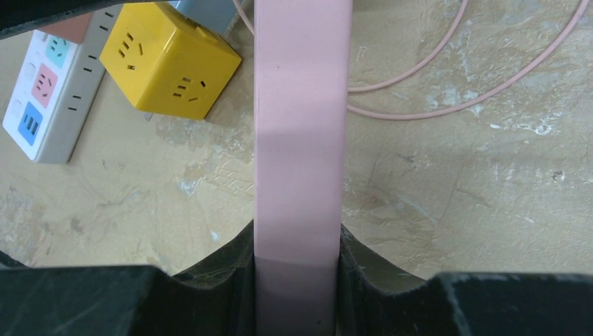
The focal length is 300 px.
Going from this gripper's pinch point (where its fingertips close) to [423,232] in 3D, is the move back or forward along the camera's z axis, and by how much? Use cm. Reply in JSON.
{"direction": "forward", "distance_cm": 2.5}

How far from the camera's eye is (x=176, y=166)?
25.5 centimetres

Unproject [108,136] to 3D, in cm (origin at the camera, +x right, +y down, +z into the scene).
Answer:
(-19.0, -3.4, 29.4)

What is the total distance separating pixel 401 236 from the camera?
7.03 inches

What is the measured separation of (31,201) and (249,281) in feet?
1.301

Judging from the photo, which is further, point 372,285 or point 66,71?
point 66,71

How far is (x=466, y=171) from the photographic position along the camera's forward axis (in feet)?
0.541

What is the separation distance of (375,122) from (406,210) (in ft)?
0.182

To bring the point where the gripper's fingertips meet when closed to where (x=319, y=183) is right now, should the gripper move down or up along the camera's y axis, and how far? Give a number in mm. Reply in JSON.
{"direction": "up", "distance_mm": 23}

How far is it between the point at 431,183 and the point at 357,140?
0.050m

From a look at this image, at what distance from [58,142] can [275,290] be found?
1.040 ft

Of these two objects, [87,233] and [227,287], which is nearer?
[227,287]

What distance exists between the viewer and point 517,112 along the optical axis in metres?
0.155

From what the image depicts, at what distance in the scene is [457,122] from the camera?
16.7 cm

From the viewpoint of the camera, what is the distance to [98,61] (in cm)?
28.9

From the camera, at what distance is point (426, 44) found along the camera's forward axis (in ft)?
0.571

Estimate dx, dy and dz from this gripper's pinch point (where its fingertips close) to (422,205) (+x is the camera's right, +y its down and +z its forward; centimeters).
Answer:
(7.1, -0.7, 2.6)

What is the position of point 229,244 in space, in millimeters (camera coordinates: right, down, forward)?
(-24, 24, 102)

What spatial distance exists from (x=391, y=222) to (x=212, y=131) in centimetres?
15.0

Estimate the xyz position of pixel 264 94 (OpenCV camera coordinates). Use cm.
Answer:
(-1.0, -2.2, 8.5)

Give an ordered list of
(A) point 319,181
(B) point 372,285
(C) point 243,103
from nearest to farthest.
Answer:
(B) point 372,285 < (A) point 319,181 < (C) point 243,103

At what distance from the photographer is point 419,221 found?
0.573ft

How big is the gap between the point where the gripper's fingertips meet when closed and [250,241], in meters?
0.046

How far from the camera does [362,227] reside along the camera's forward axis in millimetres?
188

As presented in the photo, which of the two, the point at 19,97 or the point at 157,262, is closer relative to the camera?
the point at 157,262

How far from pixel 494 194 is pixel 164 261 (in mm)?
250

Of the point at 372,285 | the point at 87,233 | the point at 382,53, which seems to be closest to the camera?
the point at 372,285
